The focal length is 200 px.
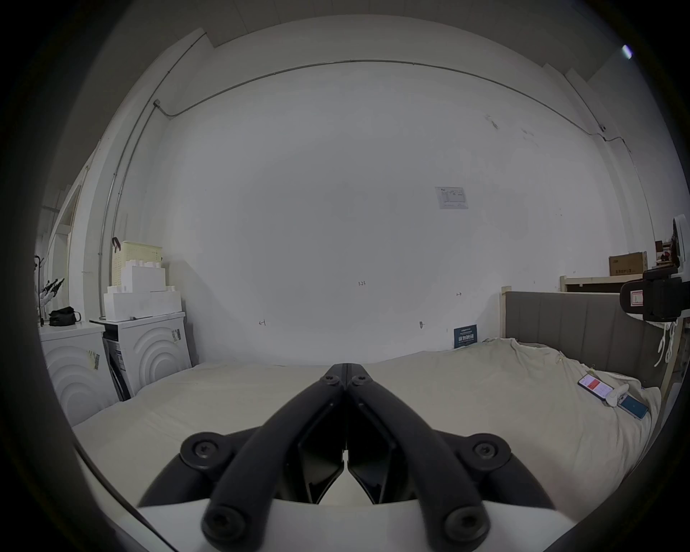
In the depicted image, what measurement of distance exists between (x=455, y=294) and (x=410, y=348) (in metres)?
0.433

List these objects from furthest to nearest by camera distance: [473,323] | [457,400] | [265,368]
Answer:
[473,323]
[265,368]
[457,400]

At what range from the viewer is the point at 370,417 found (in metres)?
0.066

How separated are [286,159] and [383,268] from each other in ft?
3.314

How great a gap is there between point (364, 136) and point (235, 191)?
1.005 m

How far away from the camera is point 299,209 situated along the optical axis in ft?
4.009

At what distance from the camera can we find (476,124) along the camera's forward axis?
1.189m

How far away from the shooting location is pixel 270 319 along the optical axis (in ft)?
3.931

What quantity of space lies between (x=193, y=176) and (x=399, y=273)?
184.2 centimetres

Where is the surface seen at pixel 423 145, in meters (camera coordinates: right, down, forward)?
(0.560, -0.953, 1.204)

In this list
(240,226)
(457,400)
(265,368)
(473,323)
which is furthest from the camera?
(240,226)

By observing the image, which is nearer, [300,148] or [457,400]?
[457,400]

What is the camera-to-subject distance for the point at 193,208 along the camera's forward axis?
1.272m

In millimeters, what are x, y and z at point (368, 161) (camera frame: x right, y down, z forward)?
(153, -767, 1217)

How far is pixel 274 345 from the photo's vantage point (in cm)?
118.7

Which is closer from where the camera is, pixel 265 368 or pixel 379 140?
pixel 265 368

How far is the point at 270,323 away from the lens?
1.197 meters

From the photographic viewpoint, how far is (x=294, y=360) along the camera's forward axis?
46.26 inches

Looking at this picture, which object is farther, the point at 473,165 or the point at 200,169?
the point at 200,169

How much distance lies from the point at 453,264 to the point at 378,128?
1101 mm

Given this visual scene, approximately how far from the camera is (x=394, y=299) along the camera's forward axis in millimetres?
1172

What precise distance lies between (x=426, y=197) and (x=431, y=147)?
0.432m

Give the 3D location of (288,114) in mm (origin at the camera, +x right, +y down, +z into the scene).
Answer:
(-466, -1327, 1271)
